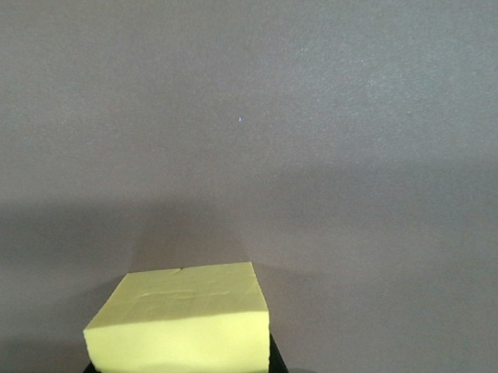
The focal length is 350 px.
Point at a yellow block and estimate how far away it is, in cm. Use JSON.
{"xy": [177, 340], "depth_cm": 11.5}
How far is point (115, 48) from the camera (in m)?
0.158
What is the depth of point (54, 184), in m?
0.168
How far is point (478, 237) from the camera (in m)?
0.170
